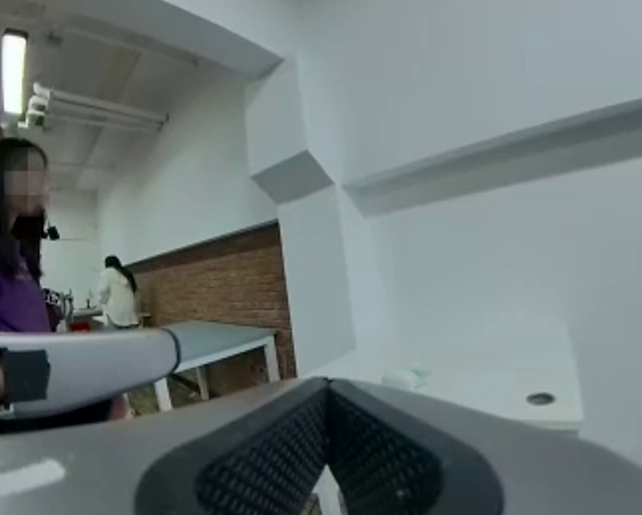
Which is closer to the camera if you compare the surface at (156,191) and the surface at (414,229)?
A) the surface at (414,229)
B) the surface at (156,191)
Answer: A
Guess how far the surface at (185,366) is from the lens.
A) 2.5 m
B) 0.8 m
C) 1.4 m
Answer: C
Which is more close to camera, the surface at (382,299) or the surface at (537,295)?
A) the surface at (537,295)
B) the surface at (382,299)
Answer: A
